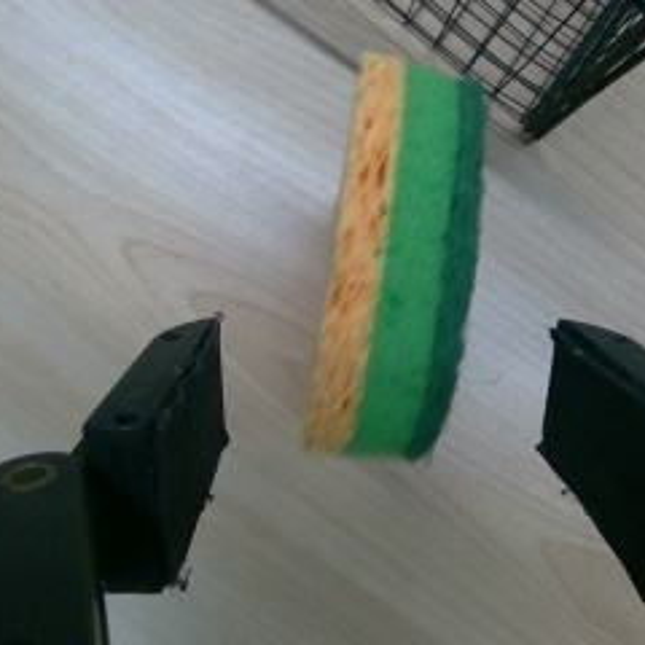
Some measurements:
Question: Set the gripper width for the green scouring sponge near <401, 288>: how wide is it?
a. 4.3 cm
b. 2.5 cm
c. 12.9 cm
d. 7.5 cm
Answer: b

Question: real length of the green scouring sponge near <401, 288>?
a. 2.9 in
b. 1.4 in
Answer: a

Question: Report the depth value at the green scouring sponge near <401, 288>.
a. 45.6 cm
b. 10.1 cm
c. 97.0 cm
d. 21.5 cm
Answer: b

